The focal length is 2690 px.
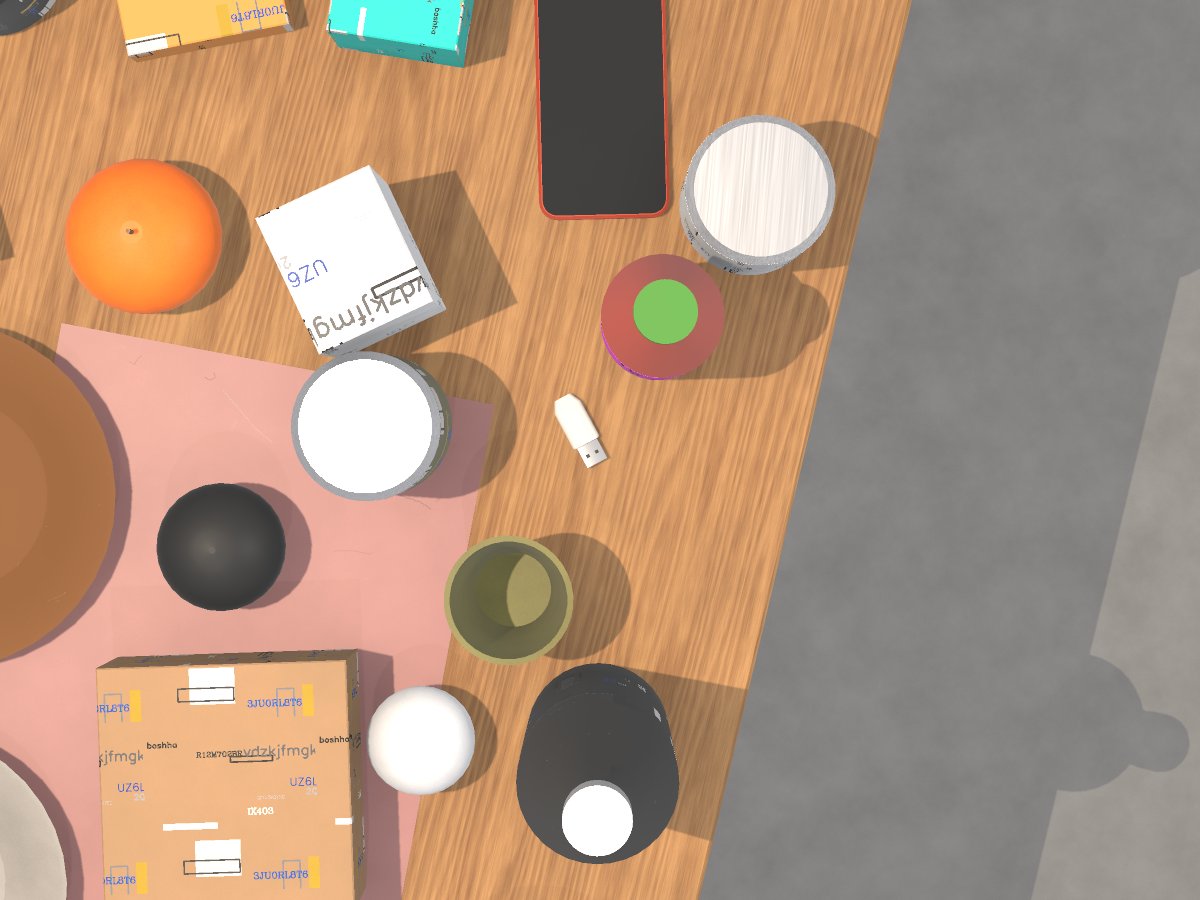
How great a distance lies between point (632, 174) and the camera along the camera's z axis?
142.4 centimetres

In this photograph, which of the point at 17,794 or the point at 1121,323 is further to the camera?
the point at 1121,323

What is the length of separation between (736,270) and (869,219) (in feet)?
3.127

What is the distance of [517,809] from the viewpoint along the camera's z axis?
1438 millimetres

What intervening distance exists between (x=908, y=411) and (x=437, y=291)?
977 mm

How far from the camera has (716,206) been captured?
1.322m

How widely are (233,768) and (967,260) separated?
44.62 inches

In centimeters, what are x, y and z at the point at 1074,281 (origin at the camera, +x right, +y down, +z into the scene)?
(41.1, -14.6, 233.1)

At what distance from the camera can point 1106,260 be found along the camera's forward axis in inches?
91.78

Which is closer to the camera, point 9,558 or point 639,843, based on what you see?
point 639,843

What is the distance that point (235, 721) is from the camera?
137.1 centimetres

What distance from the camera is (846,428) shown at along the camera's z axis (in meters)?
2.334

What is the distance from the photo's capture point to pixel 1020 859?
2340 mm

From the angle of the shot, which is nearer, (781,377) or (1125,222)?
(781,377)

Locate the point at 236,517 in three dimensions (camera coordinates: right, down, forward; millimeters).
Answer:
(-186, 34, 1375)

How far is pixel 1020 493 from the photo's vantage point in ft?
7.659

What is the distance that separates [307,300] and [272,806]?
26.2cm
